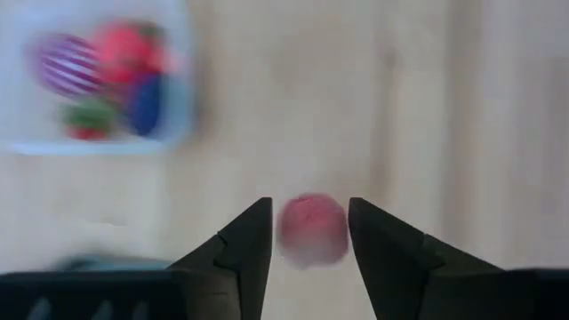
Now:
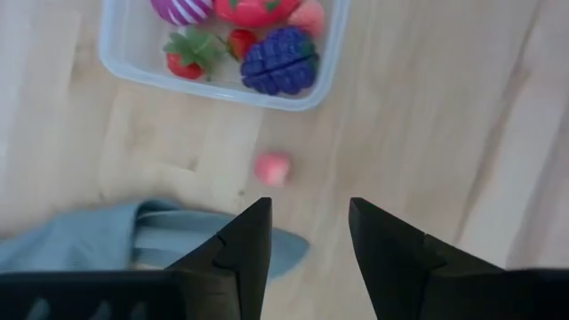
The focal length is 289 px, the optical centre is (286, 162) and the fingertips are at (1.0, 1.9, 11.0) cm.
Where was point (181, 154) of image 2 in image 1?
[103, 211]
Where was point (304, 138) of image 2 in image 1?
[201, 166]
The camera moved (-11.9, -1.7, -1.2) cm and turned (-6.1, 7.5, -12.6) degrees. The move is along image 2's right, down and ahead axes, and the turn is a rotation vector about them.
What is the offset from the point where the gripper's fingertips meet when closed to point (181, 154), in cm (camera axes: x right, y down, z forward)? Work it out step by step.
Match in image 1: (103, 211)
Lens distortion: small
With the camera's turn undone = (103, 211) rotated by (6.1, -7.5, 12.6) degrees = (43, 134)
Parallax in x = 43 − 181 = -138 px
Pixels from centre = 43 − 286 = -243 px
Depth = (focal length × move right − pixels from centre × move ahead) / parallax = (289 × (-11.9) − (-243) × (-1.2)) / (-138) = (-3439.1 − 291.6) / (-138) = -3730.7 / (-138) = 27.0 cm
Right of the camera = (x − centre x) × depth / focal length = (181 − 286) × 27.0 / 289 = -9.8 cm
Down from the camera = (y − centre y) × depth / focal length = (154 − 162) × 27.0 / 289 = -0.7 cm
From the fingertips = (right, down, depth) − fingertips = (-9.8, -0.7, 27.0) − (1.0, 1.9, 11.0) = (-10.8, -2.6, 16.0) cm
Between the fingers? no
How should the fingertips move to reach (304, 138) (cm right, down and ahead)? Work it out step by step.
Match in image 1: (201, 166)
Lens distortion: small
With the camera's turn undone = (201, 166) rotated by (6.1, -7.5, 12.6) degrees = (162, 111)
Parallax in x = 162 − 304 = -142 px
Pixels from centre = 162 − 286 = -124 px
Depth = (focal length × move right − pixels from centre × move ahead) / parallax = (289 × (-11.9) − (-124) × (-1.2)) / (-142) = (-3439.1 − 148.8) / (-142) = -3587.9 / (-142) = 25.3 cm
Right of the camera = (x − centre x) × depth / focal length = (304 − 286) × 25.3 / 289 = 1.6 cm
Down from the camera = (y − centre y) × depth / focal length = (138 − 162) × 25.3 / 289 = -2.1 cm
From the fingertips = (right, down, depth) − fingertips = (1.6, -2.1, 25.3) − (1.0, 1.9, 11.0) = (0.6, -4.0, 14.3) cm
Between the fingers? no
